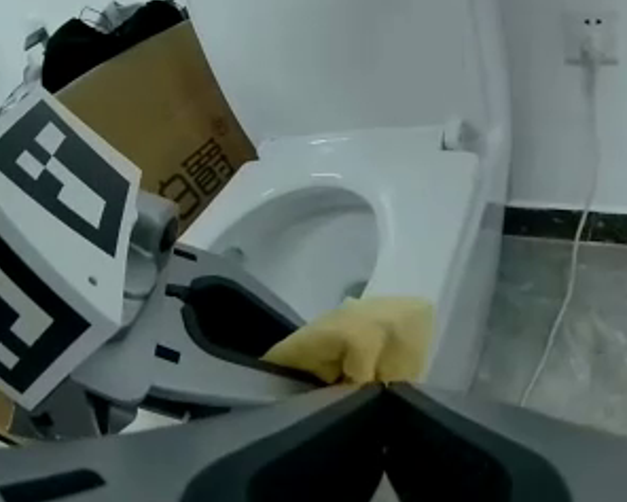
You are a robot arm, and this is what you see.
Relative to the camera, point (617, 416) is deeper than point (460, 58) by 10.2 cm.
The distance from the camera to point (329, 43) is 30.2 cm.
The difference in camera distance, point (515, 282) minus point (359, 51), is 27.7 cm.
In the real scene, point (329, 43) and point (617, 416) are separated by 67.2 cm, point to point.
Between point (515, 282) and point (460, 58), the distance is 50.0 cm.
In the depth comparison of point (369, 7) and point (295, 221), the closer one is point (369, 7).
